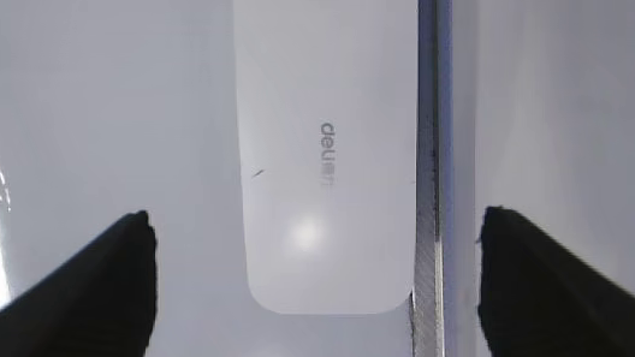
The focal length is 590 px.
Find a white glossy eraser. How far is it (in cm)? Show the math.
Location: (325, 19)
Opposite edges: (239, 132), (415, 132)
Size in the image = 415 - 239 = 176 px
Physical size ~ 6.1 cm
Depth = focal length * physical size / size in the image = 590 * 6.1 / 176 = 20.4 cm
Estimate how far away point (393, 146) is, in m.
0.20
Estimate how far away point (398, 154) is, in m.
0.21
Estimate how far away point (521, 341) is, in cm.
9.8
